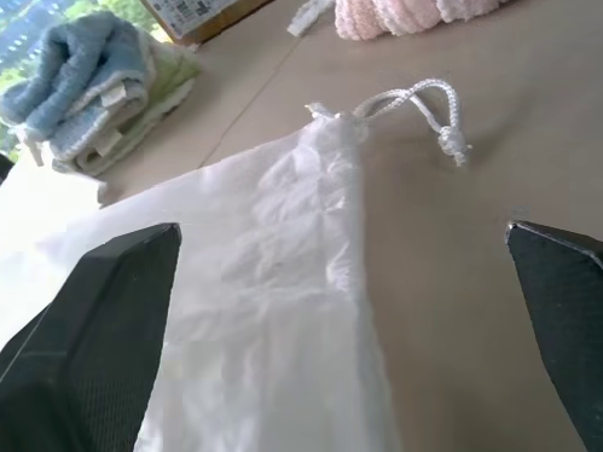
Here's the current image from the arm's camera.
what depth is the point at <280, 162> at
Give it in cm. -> 21.3cm.
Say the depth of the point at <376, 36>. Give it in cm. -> 28.0cm.
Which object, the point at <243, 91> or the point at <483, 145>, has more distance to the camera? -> The point at <243, 91>.
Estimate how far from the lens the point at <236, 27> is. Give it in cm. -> 46.8cm.
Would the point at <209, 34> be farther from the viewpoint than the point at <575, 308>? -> Yep.
